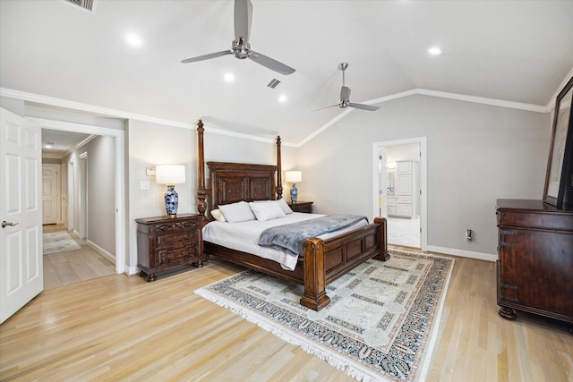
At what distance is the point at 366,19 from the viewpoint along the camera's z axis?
2.72 meters

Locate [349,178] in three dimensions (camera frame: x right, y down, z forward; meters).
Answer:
(1.41, -0.28, 5.70)

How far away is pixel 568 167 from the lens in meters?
2.29

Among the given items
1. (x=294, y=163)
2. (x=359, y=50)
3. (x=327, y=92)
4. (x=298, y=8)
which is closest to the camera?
(x=298, y=8)

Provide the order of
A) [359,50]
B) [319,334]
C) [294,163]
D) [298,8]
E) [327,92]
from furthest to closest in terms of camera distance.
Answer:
[294,163]
[327,92]
[359,50]
[298,8]
[319,334]

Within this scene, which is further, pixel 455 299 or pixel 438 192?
pixel 438 192

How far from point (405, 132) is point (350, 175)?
1394 millimetres

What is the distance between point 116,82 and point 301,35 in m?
2.31

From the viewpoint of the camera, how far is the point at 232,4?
247 cm

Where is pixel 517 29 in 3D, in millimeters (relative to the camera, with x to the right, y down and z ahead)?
(1972, -1386, 2180)

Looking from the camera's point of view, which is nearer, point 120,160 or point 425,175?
point 120,160

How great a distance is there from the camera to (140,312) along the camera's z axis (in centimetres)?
267

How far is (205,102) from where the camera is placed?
13.1 feet

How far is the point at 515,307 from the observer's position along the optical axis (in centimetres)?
233

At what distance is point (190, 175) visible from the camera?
4434mm

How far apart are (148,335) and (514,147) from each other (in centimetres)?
540

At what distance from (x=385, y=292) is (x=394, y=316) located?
56 cm

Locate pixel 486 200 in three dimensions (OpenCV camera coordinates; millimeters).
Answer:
(3288, 162, 4188)

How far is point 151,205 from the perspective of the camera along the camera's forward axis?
156 inches

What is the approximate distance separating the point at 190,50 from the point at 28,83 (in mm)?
1800

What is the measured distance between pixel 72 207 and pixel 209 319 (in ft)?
23.7

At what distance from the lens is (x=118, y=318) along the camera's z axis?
255 cm
